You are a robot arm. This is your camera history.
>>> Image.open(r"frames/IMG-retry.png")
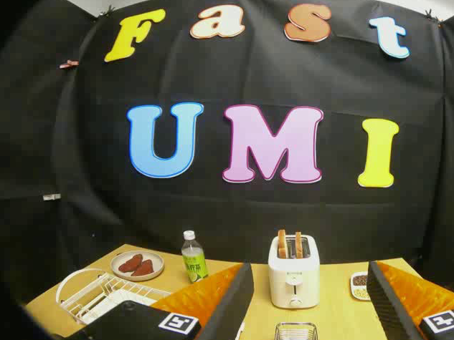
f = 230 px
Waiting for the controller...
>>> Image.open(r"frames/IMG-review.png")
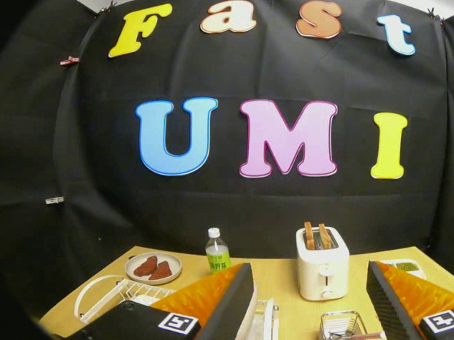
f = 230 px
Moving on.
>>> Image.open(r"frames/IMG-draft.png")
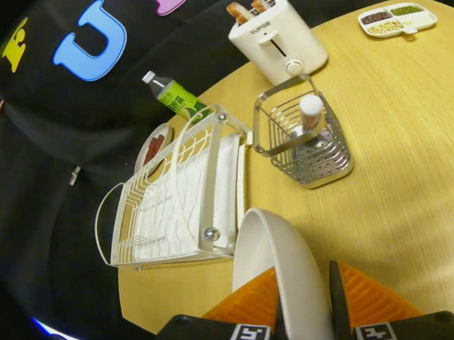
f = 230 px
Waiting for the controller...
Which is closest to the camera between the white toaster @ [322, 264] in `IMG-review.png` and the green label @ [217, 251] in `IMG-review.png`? The white toaster.
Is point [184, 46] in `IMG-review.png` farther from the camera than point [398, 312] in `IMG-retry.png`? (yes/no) Yes.
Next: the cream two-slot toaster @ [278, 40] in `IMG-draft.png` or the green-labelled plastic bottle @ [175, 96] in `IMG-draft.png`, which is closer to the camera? The cream two-slot toaster.
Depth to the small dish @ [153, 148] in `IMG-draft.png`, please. Around 74.1 centimeters.
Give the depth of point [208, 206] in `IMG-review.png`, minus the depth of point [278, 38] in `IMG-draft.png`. 51.2 centimeters.
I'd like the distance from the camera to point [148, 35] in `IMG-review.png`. Around 81.2 centimeters.
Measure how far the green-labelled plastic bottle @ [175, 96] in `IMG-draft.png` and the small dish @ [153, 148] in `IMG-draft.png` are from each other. Around 28.6 centimeters.
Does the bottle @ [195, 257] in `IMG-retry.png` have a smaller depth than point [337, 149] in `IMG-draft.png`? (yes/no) No.
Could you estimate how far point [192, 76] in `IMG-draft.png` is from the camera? Around 72.8 centimeters.
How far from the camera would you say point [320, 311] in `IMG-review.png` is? Around 42.9 centimeters.
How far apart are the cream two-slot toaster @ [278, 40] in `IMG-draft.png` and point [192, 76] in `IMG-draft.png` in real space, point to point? Around 47.0 centimeters.
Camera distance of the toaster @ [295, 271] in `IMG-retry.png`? Around 45.1 centimeters.
